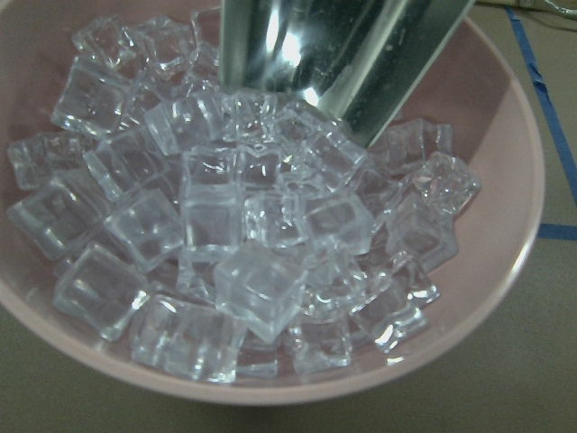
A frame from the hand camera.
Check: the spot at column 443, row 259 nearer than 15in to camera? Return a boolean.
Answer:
True
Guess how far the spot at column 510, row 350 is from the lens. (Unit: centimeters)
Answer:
21.5cm
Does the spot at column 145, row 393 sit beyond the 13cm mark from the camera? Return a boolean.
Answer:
True
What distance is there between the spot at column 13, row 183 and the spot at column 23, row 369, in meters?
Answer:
0.088m
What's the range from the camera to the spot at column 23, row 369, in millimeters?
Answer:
182mm
